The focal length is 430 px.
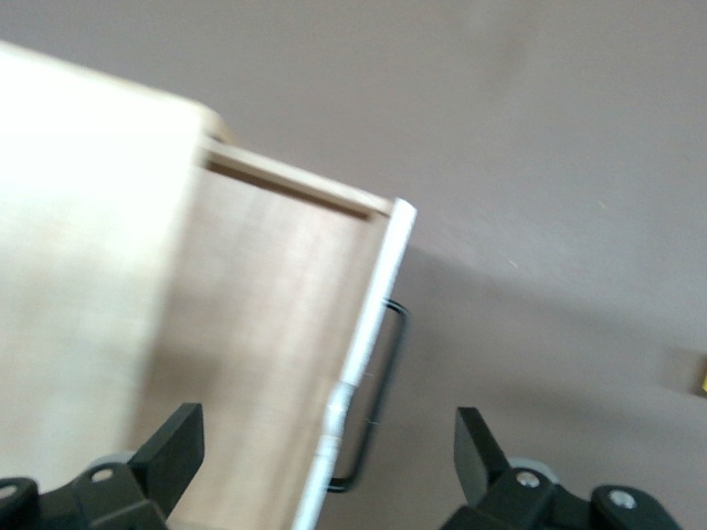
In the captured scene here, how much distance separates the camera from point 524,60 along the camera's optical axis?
1.672 feet

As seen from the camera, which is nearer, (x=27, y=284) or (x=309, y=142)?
(x=27, y=284)

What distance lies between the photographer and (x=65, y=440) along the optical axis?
0.27 metres

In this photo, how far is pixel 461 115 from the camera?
0.50 metres

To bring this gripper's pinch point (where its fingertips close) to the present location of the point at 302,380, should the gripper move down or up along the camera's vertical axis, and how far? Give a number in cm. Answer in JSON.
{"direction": "down", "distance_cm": 2.8}

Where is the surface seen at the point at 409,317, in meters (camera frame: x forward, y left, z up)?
(0.497, -0.061, -0.055)

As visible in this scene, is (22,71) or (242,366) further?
(242,366)

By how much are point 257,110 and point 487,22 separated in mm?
292

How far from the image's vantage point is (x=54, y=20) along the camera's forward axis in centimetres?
45.9

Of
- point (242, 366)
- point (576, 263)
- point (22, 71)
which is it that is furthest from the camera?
point (576, 263)

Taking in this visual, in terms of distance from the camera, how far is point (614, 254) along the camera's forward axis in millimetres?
522

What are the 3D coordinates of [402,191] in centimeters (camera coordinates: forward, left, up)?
(49.8, -5.3, 9.1)

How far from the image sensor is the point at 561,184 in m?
0.52

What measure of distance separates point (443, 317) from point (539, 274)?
0.13 meters

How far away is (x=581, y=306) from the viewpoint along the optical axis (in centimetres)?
51.9

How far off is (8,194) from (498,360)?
0.48 meters

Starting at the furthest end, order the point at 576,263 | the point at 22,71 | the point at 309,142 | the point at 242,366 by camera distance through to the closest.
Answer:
the point at 576,263 > the point at 309,142 > the point at 242,366 > the point at 22,71

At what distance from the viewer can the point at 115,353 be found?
0.27m

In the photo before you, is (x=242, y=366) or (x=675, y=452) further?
(x=675, y=452)

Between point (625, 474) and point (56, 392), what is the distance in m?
0.61

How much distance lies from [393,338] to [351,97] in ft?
0.93

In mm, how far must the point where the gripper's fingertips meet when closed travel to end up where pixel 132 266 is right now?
181

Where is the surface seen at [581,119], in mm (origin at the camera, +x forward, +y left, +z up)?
(517, -273, 183)

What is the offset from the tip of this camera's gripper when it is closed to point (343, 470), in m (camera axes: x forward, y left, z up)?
(0.331, 0.006, -0.172)

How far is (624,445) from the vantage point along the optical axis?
1.726ft

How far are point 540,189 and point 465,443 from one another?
447 mm

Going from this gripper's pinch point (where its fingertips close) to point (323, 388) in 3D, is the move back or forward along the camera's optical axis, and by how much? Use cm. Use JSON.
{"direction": "forward", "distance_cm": 18.5}
